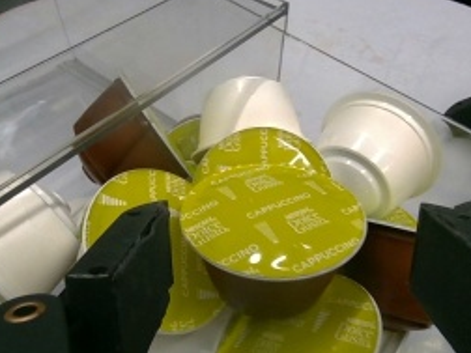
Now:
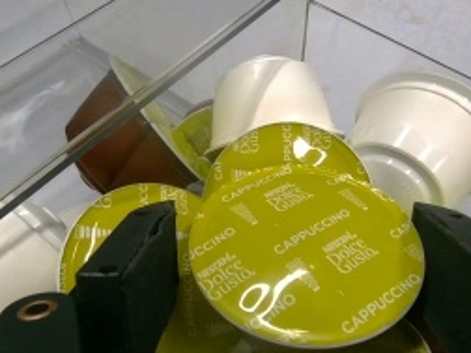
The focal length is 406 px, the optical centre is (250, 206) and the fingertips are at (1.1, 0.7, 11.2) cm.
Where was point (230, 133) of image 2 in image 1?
[216, 136]
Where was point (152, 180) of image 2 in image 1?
[153, 166]
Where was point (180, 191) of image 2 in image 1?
[175, 178]
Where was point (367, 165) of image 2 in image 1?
[329, 164]
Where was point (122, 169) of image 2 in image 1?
[121, 162]
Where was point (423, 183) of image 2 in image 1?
[374, 181]
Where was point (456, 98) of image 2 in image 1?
[403, 115]
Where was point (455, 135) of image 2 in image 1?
[401, 144]
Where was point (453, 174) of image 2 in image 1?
[398, 174]
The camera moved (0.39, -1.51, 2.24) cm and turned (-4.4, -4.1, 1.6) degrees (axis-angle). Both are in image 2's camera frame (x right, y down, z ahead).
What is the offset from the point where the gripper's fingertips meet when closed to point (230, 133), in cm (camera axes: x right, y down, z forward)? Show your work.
Same point in image 1: (216, 136)
Lens distortion: small
Without the rotation = (216, 136) rotated by (4.4, 4.1, -1.6) degrees = (242, 104)
Shift in y = 104 - 133 = -29 px
Pixels from centre = 104 - 206 = -102 px
Depth = (focal length * move down - pixels from centre * move ahead) / shift = (406 * (-1.51) - (-102) * 2.24) / (-29) = (-613.06 - (-228.48)) / (-29) = -384.58 / (-29) = 13.3 cm
Right of the camera = (x - centre x) * depth / focal length = (230 - 250) * 13.3 / 406 = -0.7 cm
Down from the camera = (y - centre y) * depth / focal length = (133 - 206) * 13.3 / 406 = -2.4 cm
From the fingertips = (right, down, depth) - fingertips = (-0.7, -2.4, 13.3) - (1.1, 0.7, 11.2) = (-1.8, -3.1, 2.1) cm
Between the fingers? no
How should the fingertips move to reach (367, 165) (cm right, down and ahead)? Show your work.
Same point in image 1: (329, 164)
Lens distortion: small
Without the rotation = (329, 164) rotated by (4.4, 4.1, -1.6) degrees = (359, 129)
Shift in y = 129 - 165 = -36 px
Pixels from centre = 129 - 206 = -77 px
Depth = (focal length * move down - pixels from centre * move ahead) / shift = (406 * (-1.51) - (-77) * 2.24) / (-36) = (-613.06 - (-172.48)) / (-36) = -440.58 / (-36) = 12.2 cm
Right of the camera = (x - centre x) * depth / focal length = (367 - 250) * 12.2 / 406 = 3.5 cm
Down from the camera = (y - centre y) * depth / focal length = (165 - 206) * 12.2 / 406 = -1.2 cm
From the fingertips = (right, down, depth) - fingertips = (3.5, -1.2, 12.2) - (1.1, 0.7, 11.2) = (2.4, -1.9, 1.0) cm
Between the fingers? no
